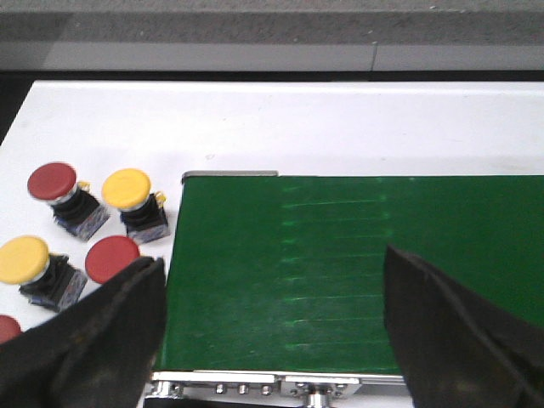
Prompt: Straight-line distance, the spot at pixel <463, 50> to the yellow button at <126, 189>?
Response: approx. 0.381 meters

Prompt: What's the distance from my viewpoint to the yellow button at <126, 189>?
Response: approx. 0.332 meters

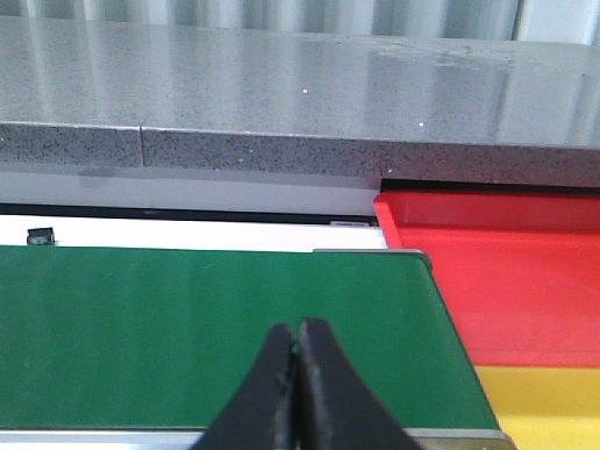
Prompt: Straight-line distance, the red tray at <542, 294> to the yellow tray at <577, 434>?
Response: approx. 0.151 meters

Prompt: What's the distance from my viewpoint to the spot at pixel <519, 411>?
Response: approx. 0.350 meters

